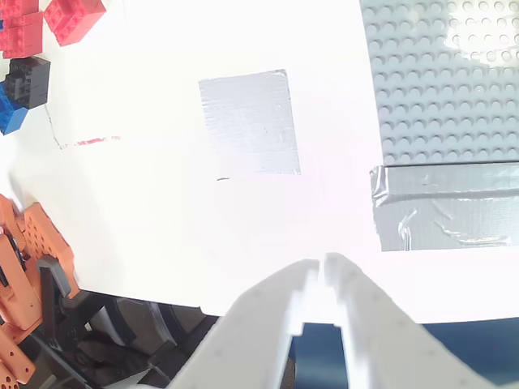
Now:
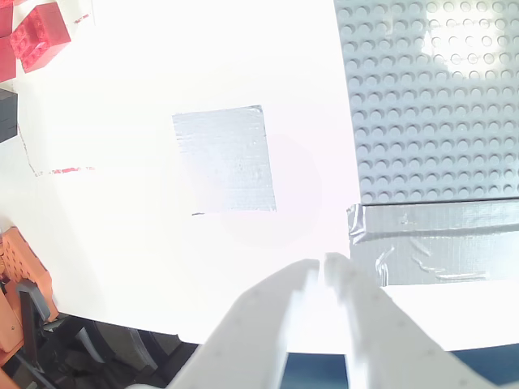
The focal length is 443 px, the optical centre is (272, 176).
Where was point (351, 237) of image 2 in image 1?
[374, 199]
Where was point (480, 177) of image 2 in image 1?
[498, 139]
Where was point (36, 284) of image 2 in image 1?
[57, 259]
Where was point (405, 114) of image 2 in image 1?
[425, 76]
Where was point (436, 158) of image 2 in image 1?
[455, 119]
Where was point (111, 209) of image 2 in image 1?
[136, 178]
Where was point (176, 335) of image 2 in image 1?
[198, 308]
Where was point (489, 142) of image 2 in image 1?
[506, 103]
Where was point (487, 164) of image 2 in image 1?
[505, 125]
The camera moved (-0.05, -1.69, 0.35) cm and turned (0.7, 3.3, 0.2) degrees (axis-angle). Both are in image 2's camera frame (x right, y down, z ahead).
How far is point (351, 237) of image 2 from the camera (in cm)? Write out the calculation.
Match in image 1: (374, 199)
Lens distortion: small
Without the rotation = (374, 199) rotated by (-0.7, -3.3, -0.2) degrees = (348, 204)
Parallax in y = 204 - 237 = -33 px
Pixels from centre = 204 - 176 = 28 px
Depth = (focal length · move down - pixels from centre · move ahead) / parallax = (443 · (-1.69) - 28 · 0.35) / (-33) = (-748.67 - 9.8) / (-33) = -758.47 / (-33) = 23.0 cm
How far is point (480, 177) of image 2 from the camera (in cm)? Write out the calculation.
Match in image 1: (498, 139)
Lens distortion: too large to triangulate
Depth by eye ≈ 19.0 cm
